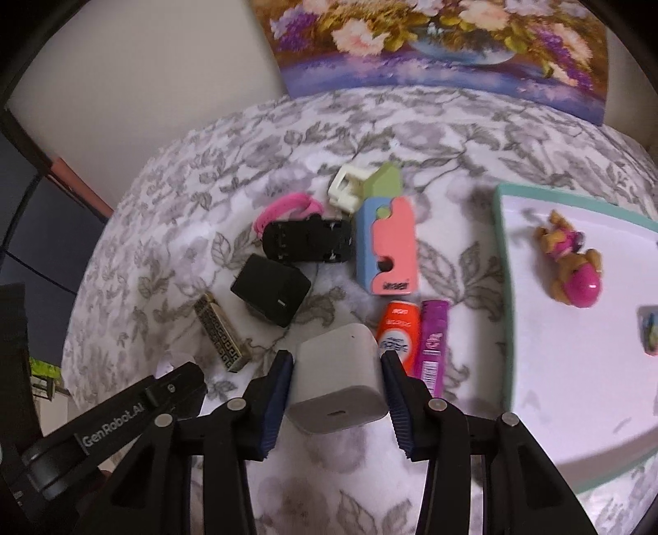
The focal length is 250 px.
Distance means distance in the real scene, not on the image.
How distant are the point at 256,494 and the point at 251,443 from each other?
150mm

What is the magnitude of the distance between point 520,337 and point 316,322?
0.154m

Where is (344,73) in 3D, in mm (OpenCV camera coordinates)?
(17, -361, 306)

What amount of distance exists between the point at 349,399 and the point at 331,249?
121 millimetres

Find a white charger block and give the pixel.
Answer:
(337, 378)

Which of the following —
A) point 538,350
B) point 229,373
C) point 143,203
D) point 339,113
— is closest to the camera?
point 538,350

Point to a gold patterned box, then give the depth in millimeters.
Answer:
(222,337), 193 millimeters

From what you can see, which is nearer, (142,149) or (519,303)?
(519,303)

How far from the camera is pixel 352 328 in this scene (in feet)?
0.375

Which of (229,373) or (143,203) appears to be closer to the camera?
(229,373)

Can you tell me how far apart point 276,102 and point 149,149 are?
1.720 ft

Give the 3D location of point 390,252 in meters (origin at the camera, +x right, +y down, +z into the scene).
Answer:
(0.038, -0.026, 0.167)

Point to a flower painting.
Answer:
[432,41]

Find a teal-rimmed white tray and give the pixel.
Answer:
(575, 370)

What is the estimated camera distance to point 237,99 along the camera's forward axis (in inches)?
16.29

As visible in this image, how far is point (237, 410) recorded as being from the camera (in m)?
0.071

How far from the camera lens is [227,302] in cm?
22.3

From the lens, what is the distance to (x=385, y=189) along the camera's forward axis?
176mm

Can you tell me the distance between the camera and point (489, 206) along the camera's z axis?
185mm

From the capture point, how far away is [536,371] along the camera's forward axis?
127mm

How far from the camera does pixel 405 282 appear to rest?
6.43 inches
